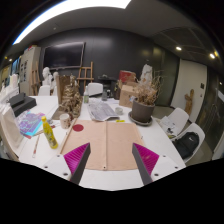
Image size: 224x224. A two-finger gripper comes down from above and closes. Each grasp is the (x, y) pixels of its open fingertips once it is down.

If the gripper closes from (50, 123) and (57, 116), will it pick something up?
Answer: No

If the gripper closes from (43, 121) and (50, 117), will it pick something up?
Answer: No

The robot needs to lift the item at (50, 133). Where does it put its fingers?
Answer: [[41, 124], [48, 121]]

